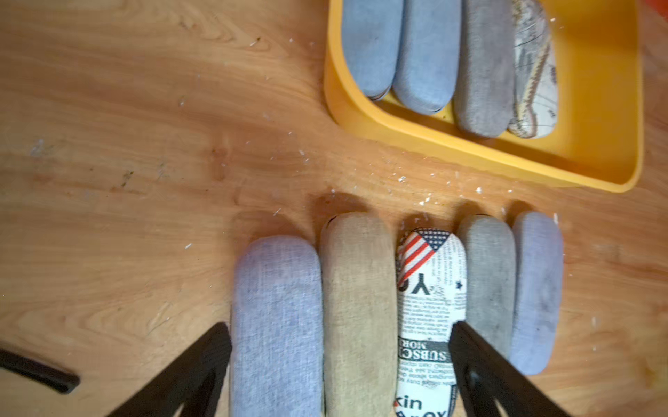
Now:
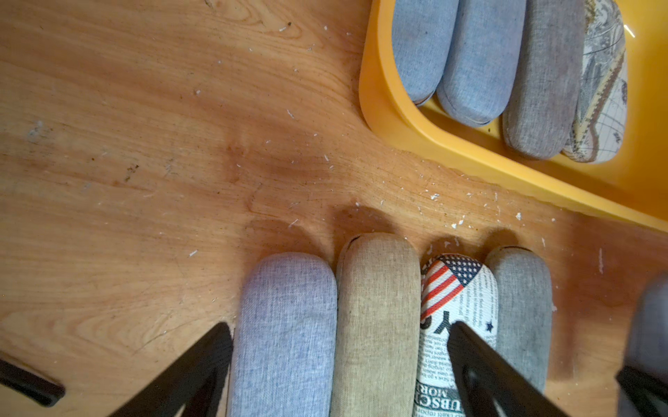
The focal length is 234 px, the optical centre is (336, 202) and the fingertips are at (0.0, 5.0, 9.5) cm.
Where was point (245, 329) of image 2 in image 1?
[240, 301]
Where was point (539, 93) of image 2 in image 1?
[480, 81]
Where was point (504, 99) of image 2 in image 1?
[450, 88]
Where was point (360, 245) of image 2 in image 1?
[337, 222]
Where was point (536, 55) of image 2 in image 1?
[474, 49]
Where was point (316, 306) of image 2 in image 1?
[302, 278]
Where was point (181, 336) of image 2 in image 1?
[183, 321]
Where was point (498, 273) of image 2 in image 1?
[468, 234]
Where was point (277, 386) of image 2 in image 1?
[273, 351]
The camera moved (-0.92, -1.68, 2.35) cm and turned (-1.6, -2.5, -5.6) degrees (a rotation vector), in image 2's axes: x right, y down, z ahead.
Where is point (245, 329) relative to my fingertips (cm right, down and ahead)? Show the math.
In image 1: (240, 301)
Lens distortion: small
With the camera's turn undone = (240, 301) rotated by (1.6, 2.5, 5.6) degrees = (244, 283)
Disparity in y = 283 - 329 = -46 px
Pixels from centre = 283 - 202 = 81 px
Depth = (focal length · move down - pixels from centre · move ahead) / disparity = (234 · (-1.68) - 81 · 2.35) / (-46) = (-393.12 - 190.35) / (-46) = -583.47 / (-46) = 12.7 cm
Right of the camera ≈ -4.9 cm
Down from the camera ≈ 6.4 cm
Offset = (right, down, depth) - fingertips = (-4.9, 6.4, 12.7) - (0.0, 5.0, 9.5) = (-4.9, 1.4, 3.2) cm
If I closed now, would that point be between the fingertips? no
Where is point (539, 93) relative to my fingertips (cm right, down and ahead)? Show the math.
In image 1: (480, 81)
Lens distortion: small
With the camera's turn undone = (480, 81) rotated by (1.6, 2.5, 5.6) degrees = (509, 85)
Disparity in x = 509 - 539 = -30 px
Pixels from centre = 509 - 336 = 173 px
Depth = (focal length · move right - pixels from centre · move ahead) / disparity = (234 · (-0.92) - 173 · 2.35) / (-30) = (-215.28 - 406.55) / (-30) = -621.83 / (-30) = 20.7 cm
Right of the camera ≈ 18.0 cm
Down from the camera ≈ -9.0 cm
Offset = (right, down, depth) - fingertips = (18.0, -9.0, 20.7) - (0.0, 5.0, 9.5) = (18.0, -14.0, 11.2) cm
If I closed now, would that point be between the fingertips? no
